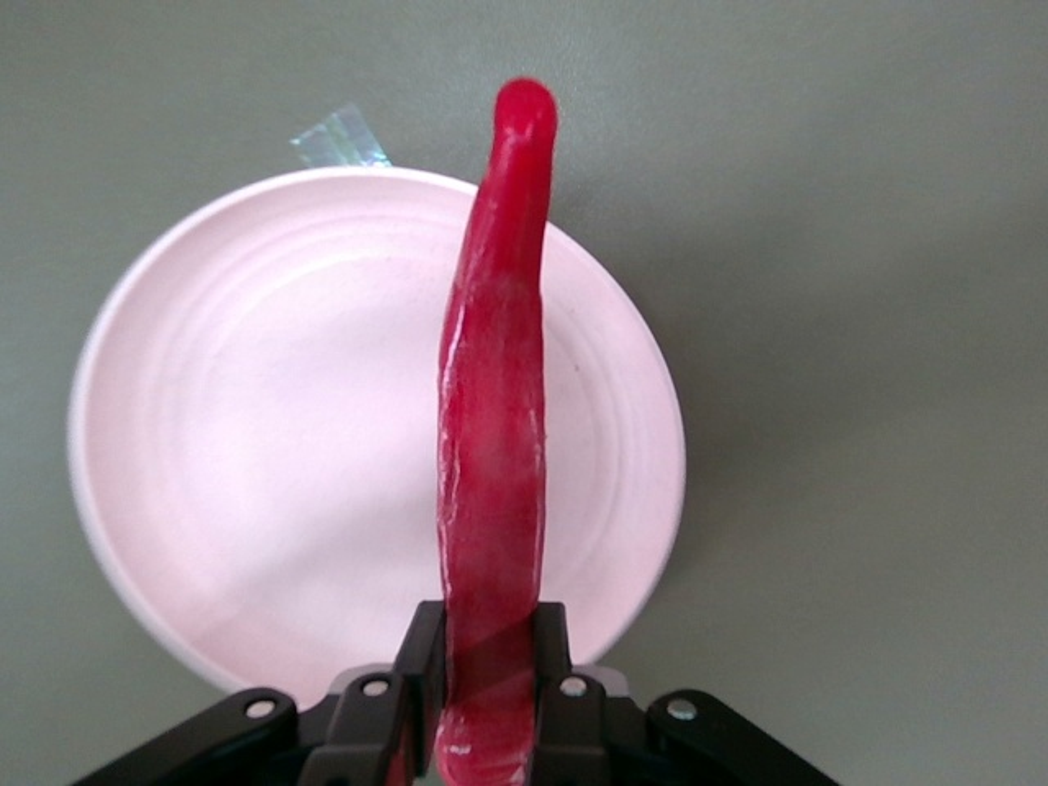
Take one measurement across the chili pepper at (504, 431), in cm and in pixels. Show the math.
True size ≈ 2.3 cm
Edges: (439, 430), (543, 433)
Apparent size = √((543 - 439)² + (433 - 430)²) = 104 px
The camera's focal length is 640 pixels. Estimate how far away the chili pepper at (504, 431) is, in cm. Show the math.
Distance from the camera = focal length · true size / apparent size = 640 · 2.3 / 104 = 14.2 cm
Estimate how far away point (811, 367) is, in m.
0.236
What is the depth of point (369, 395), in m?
0.226
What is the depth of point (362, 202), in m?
0.201
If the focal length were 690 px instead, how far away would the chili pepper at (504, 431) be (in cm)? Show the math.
Distance from the camera = focal length · true size / apparent size = 690 · 2.3 / 104 = 15.3 cm
